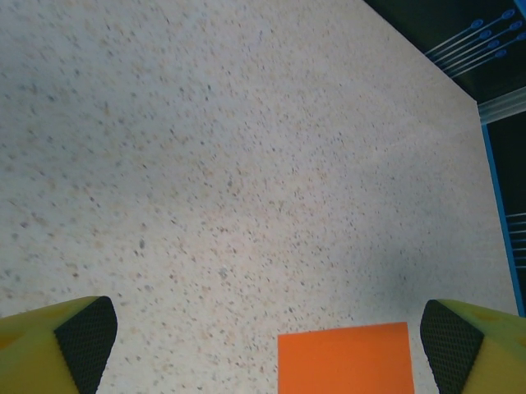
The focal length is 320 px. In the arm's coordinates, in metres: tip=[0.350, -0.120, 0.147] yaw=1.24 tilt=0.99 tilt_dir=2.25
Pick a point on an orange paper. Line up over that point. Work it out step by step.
Orange paper: at (357, 360)
Where the gripper would land: (127, 305)
Error right in the picture ≈ 0.221 m
Error up in the picture ≈ -0.051 m
Picture right, in the arm's axes = (cos(yaw), sin(yaw)) = (cos(1.24), sin(1.24)) = (0.325, 0.946)
Picture up, in the arm's axes = (-sin(yaw), cos(yaw)) = (-0.946, 0.325)
Move = error right * picture right + error up * picture up = 0.221 * (0.325, 0.946) + (-0.051) * (-0.946, 0.325) = (0.120, 0.192) m
Target = tip + move = (0.350, -0.120) + (0.120, 0.192) = (0.470, 0.072) m
Length of the move = sqrt(0.120^2 + 0.192^2) = 0.226 m
Lined up to begin with (within 0.02 m)? 0.226 >= 0.02, so no
